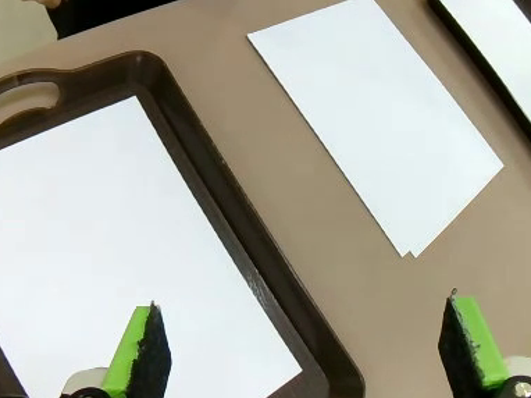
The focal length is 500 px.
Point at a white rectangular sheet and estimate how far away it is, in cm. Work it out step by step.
Location: (389, 124)
Endpoints: (313, 12), (455, 215)
Apparent size = √((455 − 313)² + (215 − 12)²) = 248 px
Real size ≈ 30.0 cm
Depth = focal length × real size / apparent size = 500 × 30.0 / 248 = 60.5 cm
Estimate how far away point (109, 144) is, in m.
0.43
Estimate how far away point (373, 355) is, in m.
0.45
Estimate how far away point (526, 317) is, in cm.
54.2
